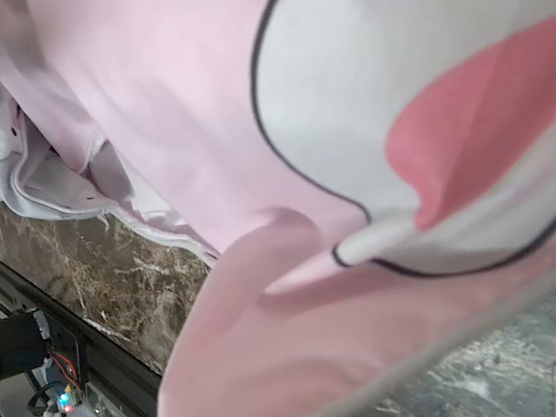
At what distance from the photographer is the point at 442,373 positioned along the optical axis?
0.635ft

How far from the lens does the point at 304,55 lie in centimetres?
8.2

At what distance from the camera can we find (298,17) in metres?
0.08

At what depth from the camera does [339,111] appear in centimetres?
8.4

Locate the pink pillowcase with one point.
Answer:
[125,37]

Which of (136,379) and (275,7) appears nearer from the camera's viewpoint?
(275,7)

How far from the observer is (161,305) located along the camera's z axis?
0.32 metres

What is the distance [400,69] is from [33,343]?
1.567 ft

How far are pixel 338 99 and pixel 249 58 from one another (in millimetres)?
19

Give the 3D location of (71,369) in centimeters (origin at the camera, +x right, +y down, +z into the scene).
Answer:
(-20.8, 15.2, 41.1)

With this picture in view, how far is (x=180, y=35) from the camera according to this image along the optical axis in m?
0.10

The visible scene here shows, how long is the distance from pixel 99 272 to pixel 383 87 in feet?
1.16

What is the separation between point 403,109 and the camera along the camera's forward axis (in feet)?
0.26

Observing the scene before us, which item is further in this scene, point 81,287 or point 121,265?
point 81,287

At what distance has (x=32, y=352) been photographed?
0.43 metres

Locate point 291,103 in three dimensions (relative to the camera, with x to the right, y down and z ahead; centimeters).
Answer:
(0.2, -1.8, 8.8)

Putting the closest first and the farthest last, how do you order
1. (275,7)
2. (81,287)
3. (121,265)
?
1. (275,7)
2. (121,265)
3. (81,287)
